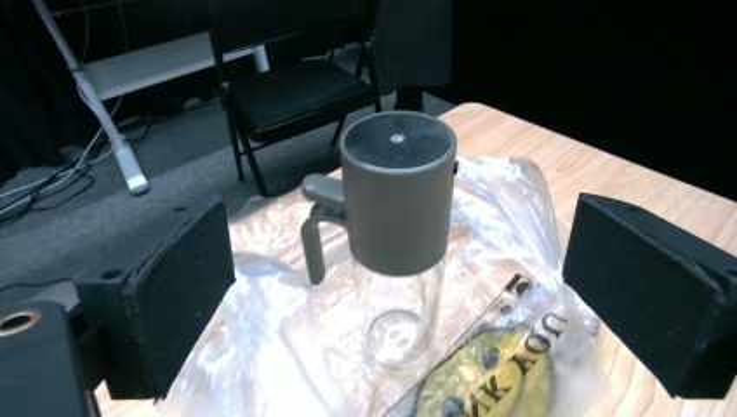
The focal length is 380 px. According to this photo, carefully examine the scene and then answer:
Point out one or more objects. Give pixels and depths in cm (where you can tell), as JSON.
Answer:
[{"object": "yellow packet", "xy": [496, 383], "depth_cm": 26.2}, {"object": "clear plastic bag", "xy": [287, 346]}]

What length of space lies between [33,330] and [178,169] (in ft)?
5.673

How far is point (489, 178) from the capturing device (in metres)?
0.267

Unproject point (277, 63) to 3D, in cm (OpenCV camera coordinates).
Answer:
(-51.7, -82.4, 212.8)

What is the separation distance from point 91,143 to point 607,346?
207.6 cm

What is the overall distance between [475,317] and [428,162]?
0.624 ft

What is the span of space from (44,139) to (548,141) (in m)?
1.997

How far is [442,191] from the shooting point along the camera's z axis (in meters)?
0.184

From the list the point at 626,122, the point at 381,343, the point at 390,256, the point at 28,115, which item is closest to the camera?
the point at 390,256

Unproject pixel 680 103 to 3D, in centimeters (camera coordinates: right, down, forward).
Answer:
(75.6, -25.6, 90.7)

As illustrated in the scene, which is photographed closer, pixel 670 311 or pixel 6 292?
pixel 670 311

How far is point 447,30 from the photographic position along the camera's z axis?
124.5cm

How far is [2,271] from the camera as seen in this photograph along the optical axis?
4.014ft

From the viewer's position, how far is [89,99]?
1495 mm

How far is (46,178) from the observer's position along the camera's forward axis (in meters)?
1.603

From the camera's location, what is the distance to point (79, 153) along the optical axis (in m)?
1.735

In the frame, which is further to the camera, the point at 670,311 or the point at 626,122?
the point at 626,122

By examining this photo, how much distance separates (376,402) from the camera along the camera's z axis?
263 mm
